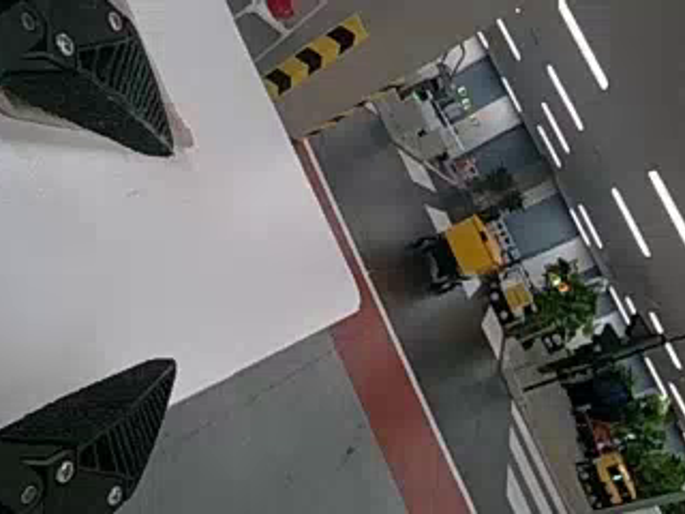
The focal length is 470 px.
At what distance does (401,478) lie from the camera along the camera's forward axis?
2.343 metres

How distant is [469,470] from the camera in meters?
3.293

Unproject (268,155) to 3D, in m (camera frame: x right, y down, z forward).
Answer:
(-0.087, -0.120, 0.550)

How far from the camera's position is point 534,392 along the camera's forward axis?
7349mm

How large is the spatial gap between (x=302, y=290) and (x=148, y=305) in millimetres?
203

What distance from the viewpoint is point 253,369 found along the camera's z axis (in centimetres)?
171.4

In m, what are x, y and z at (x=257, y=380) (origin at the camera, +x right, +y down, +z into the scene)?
(-0.309, 0.451, 1.711)

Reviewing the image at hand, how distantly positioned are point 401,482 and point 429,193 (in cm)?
577.5

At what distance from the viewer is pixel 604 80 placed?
5612 millimetres

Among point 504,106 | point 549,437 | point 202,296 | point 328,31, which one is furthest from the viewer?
point 504,106

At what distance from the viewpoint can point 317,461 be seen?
180.4cm

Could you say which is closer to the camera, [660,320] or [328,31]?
[328,31]

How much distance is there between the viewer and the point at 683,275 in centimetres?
626.1

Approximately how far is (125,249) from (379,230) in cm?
381.9

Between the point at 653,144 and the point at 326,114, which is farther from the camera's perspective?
the point at 653,144

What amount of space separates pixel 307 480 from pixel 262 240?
1495 mm

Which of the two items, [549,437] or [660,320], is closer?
[549,437]

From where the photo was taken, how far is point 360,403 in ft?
7.611

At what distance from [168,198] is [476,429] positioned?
4.082 metres

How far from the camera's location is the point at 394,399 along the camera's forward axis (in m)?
2.726

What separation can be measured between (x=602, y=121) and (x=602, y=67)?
4.246 ft

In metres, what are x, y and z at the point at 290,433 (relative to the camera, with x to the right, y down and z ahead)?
(-0.194, 0.655, 1.727)

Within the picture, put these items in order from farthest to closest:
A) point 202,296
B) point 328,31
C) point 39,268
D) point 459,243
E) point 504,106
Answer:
1. point 504,106
2. point 459,243
3. point 328,31
4. point 202,296
5. point 39,268
